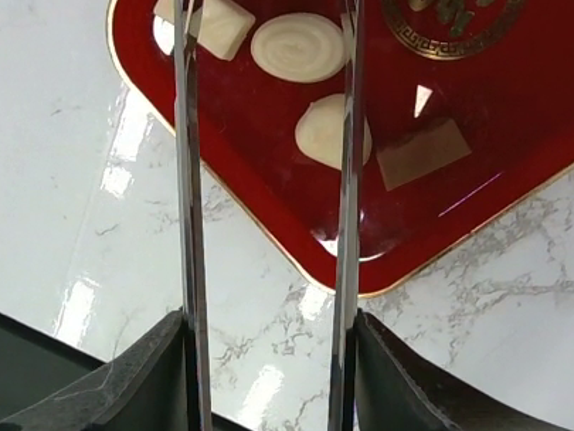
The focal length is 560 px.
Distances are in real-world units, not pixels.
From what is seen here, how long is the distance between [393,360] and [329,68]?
146mm

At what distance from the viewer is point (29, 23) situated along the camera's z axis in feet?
0.81

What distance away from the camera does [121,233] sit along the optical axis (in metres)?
0.28

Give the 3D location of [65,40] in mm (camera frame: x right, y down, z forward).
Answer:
(-98, -77, 247)

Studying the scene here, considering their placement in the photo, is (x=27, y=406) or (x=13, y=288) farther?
(x=27, y=406)

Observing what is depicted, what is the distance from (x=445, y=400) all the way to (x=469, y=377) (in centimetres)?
21.1

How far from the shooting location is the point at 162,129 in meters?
0.26

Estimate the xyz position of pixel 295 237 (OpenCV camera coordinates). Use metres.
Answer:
(0.004, 0.010, 0.251)

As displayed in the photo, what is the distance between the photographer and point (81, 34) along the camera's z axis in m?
0.24

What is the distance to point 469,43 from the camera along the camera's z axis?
0.729ft

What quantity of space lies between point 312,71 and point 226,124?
0.155ft

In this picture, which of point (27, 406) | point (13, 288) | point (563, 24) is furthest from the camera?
point (27, 406)

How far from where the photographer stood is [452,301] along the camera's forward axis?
264 mm

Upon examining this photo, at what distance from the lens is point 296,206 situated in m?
0.26

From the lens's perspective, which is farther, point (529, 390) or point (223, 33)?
point (529, 390)

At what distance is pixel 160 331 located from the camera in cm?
12.6

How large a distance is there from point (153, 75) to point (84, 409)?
0.18 m
